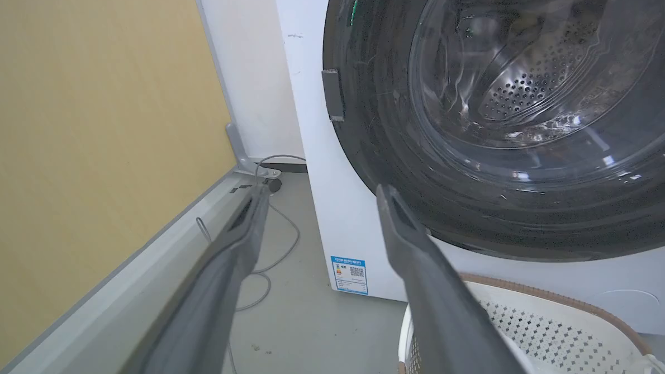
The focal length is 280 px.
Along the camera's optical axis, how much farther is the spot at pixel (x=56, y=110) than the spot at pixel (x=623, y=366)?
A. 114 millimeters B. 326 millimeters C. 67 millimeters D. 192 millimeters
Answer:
D.
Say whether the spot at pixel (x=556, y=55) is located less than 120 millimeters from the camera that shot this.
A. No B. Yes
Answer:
A.
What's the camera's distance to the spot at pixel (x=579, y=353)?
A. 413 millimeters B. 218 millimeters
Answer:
A.
